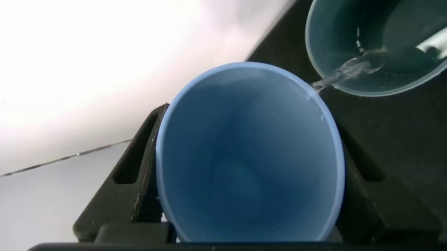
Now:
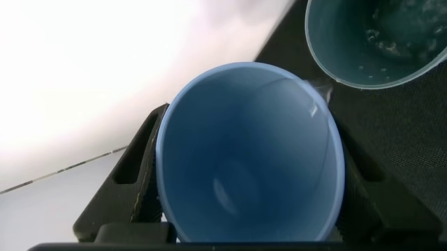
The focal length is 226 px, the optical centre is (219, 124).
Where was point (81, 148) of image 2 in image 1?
[41, 148]
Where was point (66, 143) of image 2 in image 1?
[24, 140]
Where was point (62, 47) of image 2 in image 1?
[33, 25]
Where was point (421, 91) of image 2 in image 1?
[402, 107]
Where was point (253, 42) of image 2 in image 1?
[241, 49]
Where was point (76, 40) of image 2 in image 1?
[52, 20]
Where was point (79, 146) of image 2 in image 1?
[40, 145]
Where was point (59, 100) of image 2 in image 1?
[21, 89]
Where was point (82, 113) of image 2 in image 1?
[47, 106]
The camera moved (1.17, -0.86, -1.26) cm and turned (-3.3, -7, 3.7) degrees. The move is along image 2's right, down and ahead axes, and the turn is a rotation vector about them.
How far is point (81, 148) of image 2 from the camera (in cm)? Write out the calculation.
Same point in image 1: (41, 148)
Lens distortion: small
With the camera's turn undone = (41, 148) rotated by (3.3, 7, -3.7) degrees = (84, 143)
Disparity in y = 143 - 148 = -5 px, too small to triangulate
Estimated depth: about 34.1 cm
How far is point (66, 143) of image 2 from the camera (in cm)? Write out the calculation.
Same point in image 1: (24, 140)
Lens distortion: small
With the camera's turn undone = (24, 140) rotated by (3.3, 7, -3.7) degrees = (69, 137)
Disparity in y = 137 - 143 = -6 px, too small to triangulate
Estimated depth: about 31.3 cm
